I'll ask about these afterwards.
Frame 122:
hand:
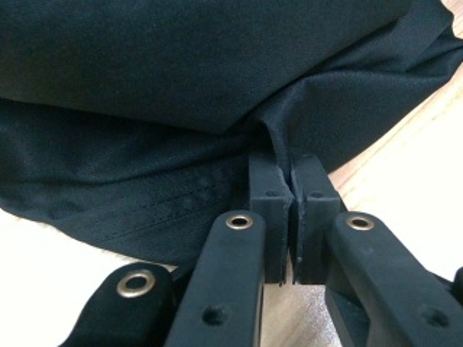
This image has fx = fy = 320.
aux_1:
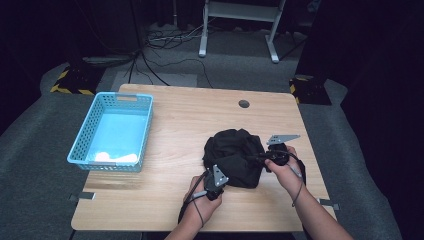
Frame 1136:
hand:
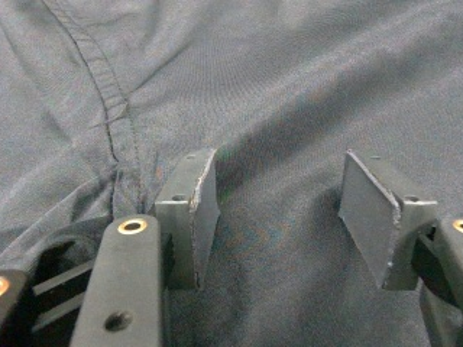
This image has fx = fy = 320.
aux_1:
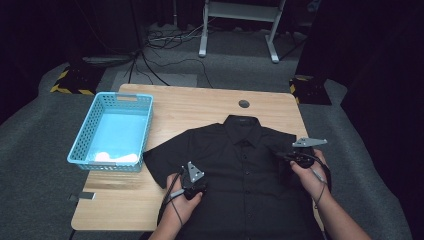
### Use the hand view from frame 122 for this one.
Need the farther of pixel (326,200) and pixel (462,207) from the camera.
pixel (462,207)

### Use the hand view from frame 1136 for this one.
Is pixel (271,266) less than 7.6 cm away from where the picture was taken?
nope

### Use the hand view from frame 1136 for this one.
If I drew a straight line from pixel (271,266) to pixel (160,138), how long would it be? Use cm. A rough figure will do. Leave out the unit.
9

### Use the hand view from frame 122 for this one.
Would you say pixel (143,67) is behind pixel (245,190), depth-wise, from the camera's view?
nope

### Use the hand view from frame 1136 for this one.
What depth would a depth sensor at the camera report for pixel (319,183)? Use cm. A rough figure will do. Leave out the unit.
15

